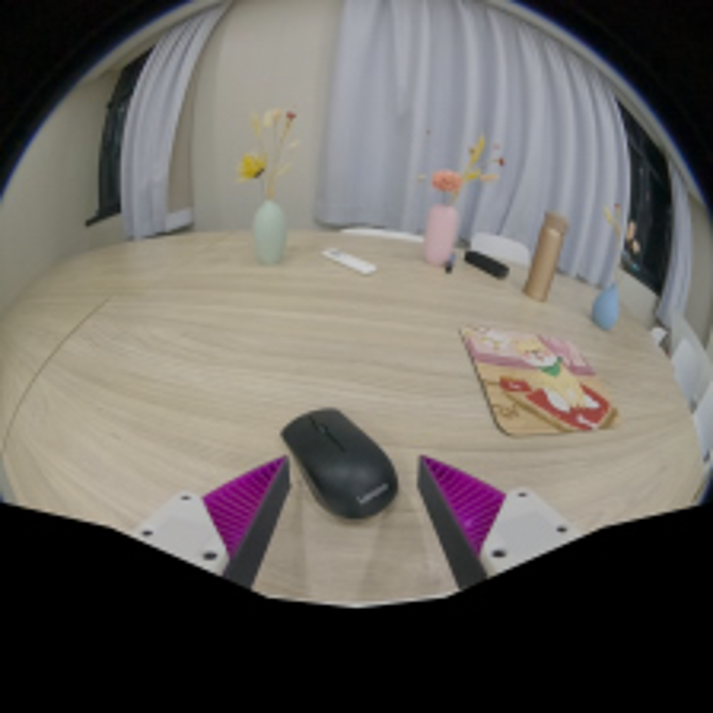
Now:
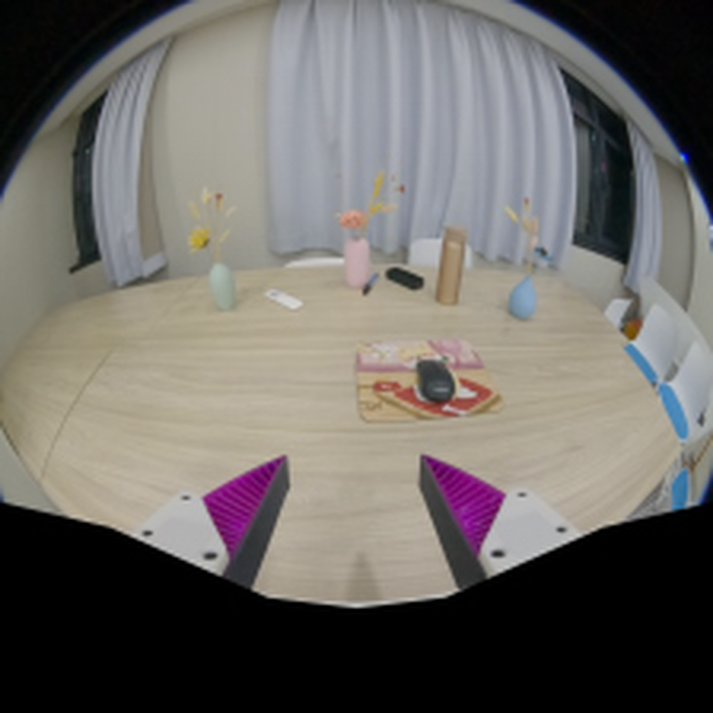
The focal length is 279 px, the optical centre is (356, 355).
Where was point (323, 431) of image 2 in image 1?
[448, 447]
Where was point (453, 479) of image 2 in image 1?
on the gripper
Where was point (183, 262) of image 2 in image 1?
[212, 221]
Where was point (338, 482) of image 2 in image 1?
hidden
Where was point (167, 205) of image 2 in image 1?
[203, 158]
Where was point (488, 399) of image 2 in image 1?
[608, 412]
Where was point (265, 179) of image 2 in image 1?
[321, 142]
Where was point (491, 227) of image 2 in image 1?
hidden
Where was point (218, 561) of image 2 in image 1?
on the gripper
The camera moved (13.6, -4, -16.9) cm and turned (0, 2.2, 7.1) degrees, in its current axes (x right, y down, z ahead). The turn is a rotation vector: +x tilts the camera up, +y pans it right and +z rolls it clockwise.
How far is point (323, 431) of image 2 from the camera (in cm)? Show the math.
Same point in image 1: (448, 447)
Lens distortion: too large to triangulate
Estimated depth: about 40.9 cm
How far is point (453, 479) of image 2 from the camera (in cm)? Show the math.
Same point in image 1: it moves with the camera, so can't triangulate
Estimated depth: about 12.4 cm
